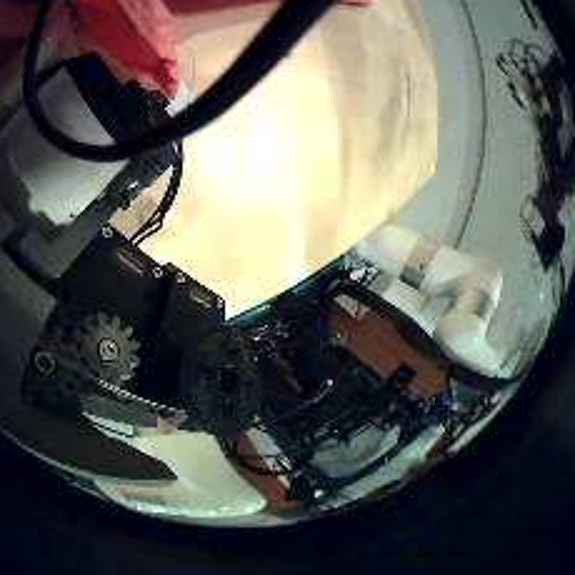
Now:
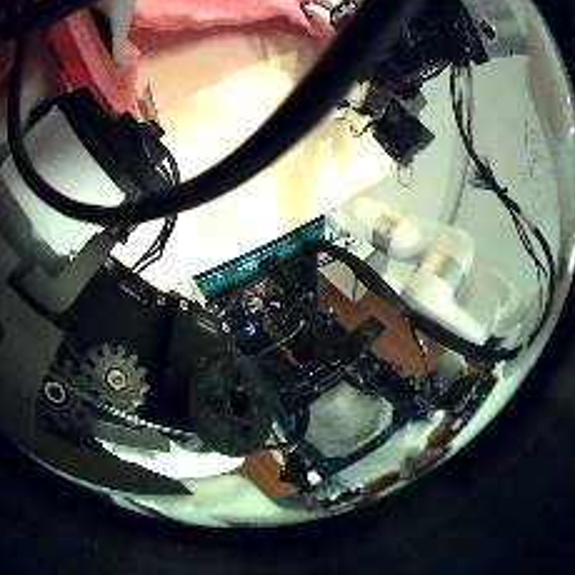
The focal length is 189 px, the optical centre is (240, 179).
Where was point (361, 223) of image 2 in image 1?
[388, 255]
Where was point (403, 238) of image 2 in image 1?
[437, 273]
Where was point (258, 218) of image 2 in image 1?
[280, 264]
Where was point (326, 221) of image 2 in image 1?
[347, 256]
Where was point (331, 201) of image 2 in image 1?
[360, 232]
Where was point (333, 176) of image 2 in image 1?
[366, 203]
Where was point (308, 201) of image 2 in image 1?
[338, 236]
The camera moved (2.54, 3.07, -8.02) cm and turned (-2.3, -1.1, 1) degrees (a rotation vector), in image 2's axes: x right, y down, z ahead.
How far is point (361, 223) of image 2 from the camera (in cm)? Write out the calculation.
Match in image 1: (388, 255)
Lens distortion: too large to triangulate
Depth by eye ~ 35.0 cm
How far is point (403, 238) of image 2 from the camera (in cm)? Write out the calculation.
Match in image 1: (437, 273)
Lens distortion: too large to triangulate
Depth by eye ~ 26.4 cm
